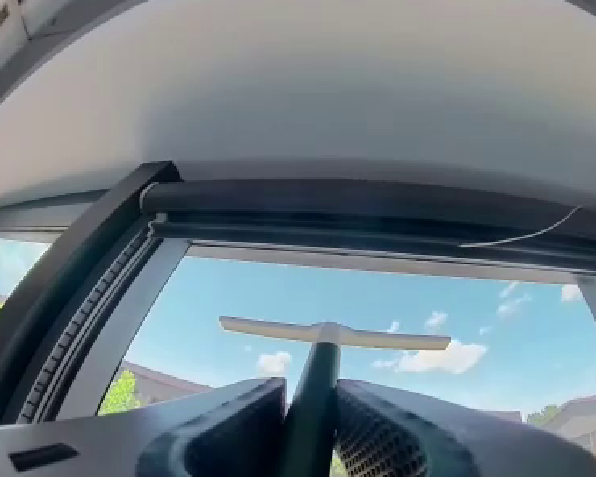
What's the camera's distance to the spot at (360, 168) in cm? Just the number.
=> 35.4
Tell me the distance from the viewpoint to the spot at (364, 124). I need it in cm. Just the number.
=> 30.9
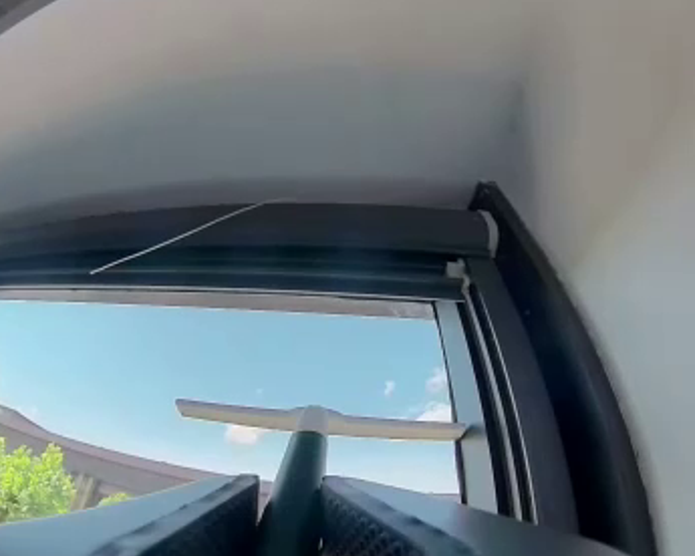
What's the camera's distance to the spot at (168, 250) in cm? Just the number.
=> 27.7
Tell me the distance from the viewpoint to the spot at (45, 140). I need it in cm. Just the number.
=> 28.3
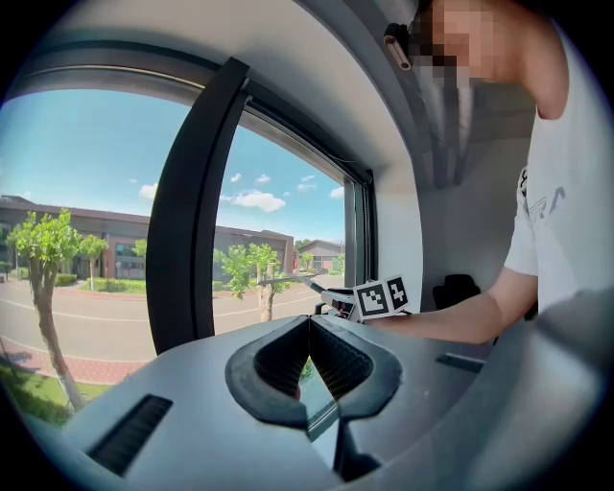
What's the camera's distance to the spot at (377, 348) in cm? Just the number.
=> 5.8
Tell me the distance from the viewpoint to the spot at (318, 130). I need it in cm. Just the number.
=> 49.5
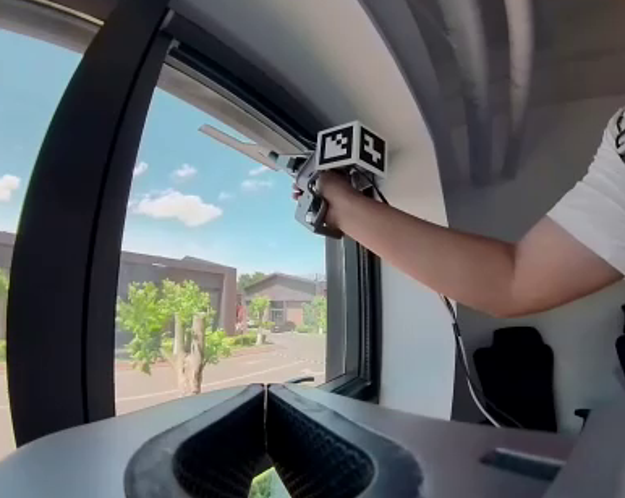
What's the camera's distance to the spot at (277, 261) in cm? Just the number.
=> 66.6
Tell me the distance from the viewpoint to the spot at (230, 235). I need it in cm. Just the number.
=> 52.8
